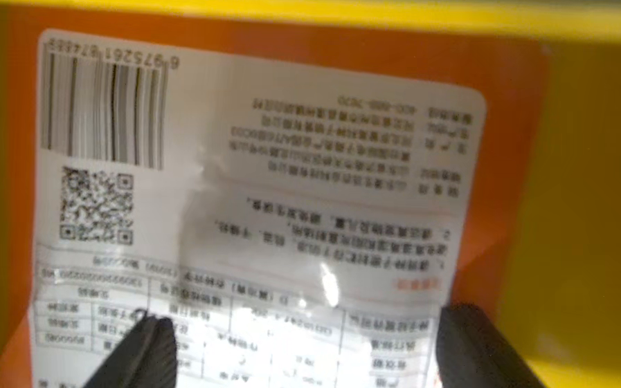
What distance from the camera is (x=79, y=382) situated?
0.146 meters

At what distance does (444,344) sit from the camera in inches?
4.17

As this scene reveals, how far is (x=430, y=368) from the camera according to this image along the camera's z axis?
12.5 cm

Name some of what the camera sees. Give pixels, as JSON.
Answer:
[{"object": "seed bag", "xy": [255, 158]}]

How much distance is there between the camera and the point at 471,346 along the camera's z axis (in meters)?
0.092

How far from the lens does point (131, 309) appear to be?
0.140 m

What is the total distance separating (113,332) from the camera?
0.467ft

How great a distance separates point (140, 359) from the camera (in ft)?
0.273
